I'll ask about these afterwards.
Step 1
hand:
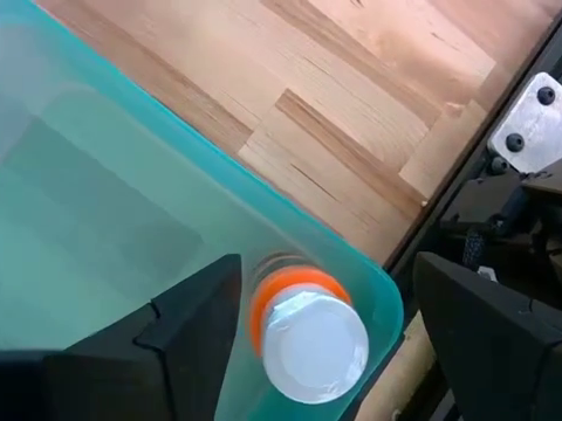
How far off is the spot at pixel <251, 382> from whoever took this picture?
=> Around 191 millimeters
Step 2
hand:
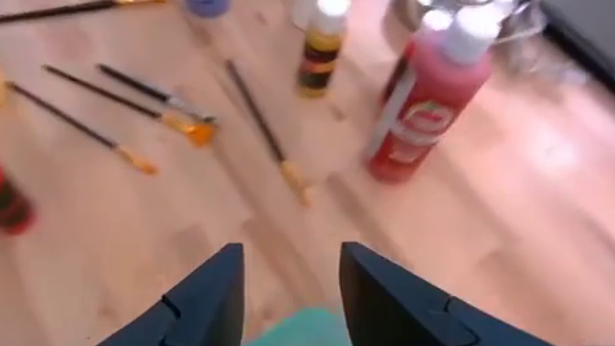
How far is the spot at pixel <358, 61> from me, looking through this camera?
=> Around 471 millimeters
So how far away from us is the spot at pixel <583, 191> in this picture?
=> Around 434 millimeters
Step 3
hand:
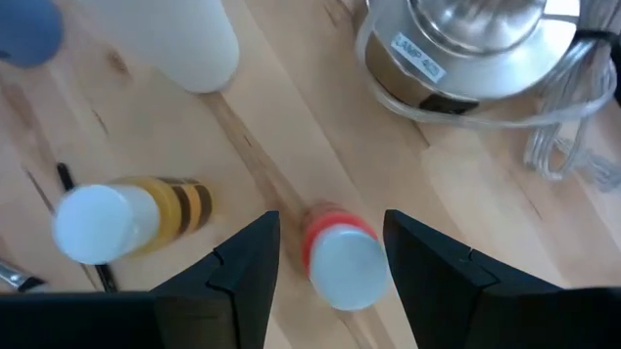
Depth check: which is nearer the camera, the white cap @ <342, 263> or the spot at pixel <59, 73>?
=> The white cap @ <342, 263>
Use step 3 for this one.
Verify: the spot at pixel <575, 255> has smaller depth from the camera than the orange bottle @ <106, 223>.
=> No
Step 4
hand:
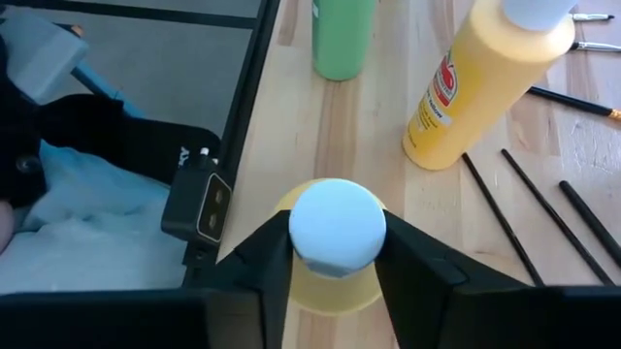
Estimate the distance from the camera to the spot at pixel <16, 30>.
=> Around 410 millimeters
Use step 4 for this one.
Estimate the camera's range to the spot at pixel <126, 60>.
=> Around 1412 millimeters
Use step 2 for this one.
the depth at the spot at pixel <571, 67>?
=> Around 514 millimeters
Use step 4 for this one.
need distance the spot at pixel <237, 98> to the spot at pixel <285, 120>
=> Around 52 millimeters
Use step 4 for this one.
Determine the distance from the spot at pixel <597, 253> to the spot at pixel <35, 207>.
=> Around 582 millimeters
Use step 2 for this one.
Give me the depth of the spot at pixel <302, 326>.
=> Around 327 millimeters
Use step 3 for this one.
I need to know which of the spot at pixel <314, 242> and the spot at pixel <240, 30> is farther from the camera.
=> The spot at pixel <240, 30>
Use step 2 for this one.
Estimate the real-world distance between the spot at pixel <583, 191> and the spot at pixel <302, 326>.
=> Around 297 millimeters
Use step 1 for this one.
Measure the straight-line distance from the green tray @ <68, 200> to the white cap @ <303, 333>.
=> Around 146 millimeters
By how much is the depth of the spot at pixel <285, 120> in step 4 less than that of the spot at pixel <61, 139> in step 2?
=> 78 millimeters
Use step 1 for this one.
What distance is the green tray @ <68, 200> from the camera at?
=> Around 187 millimeters
